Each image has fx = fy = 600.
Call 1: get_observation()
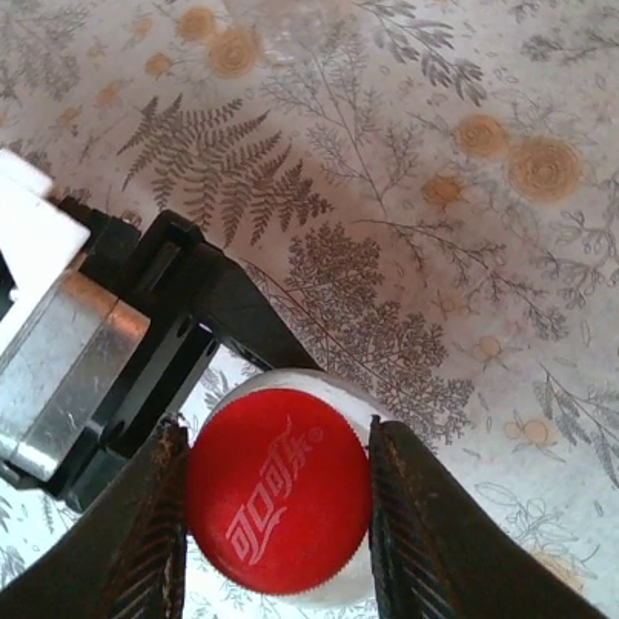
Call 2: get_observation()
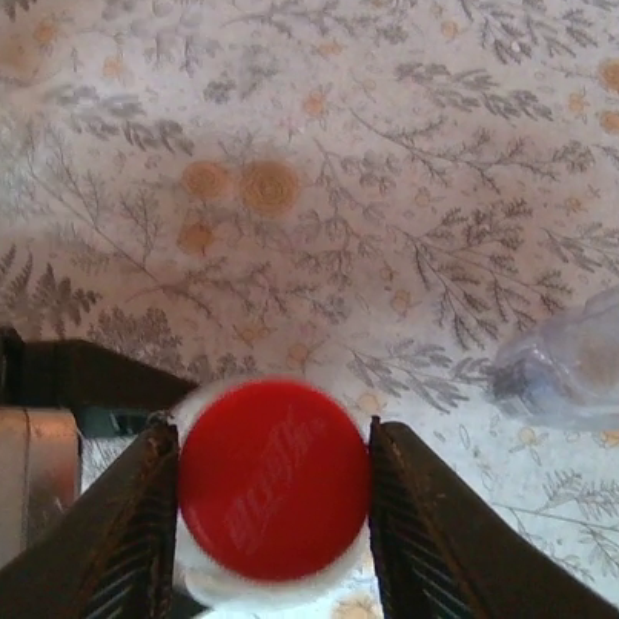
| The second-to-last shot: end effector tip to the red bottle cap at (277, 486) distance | 0.3 inches |
